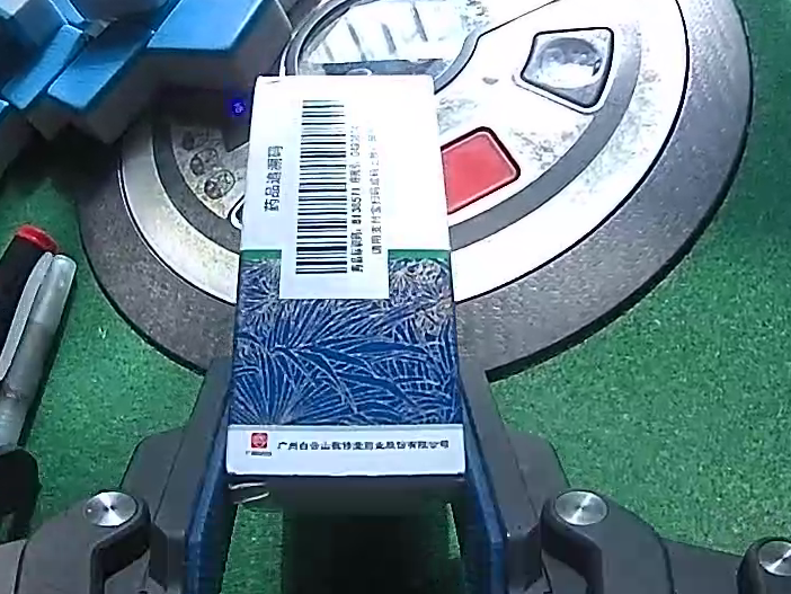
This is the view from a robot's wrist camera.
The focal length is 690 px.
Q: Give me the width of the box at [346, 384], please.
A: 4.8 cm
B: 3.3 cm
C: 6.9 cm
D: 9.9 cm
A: B
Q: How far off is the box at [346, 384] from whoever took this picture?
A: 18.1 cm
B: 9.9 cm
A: B
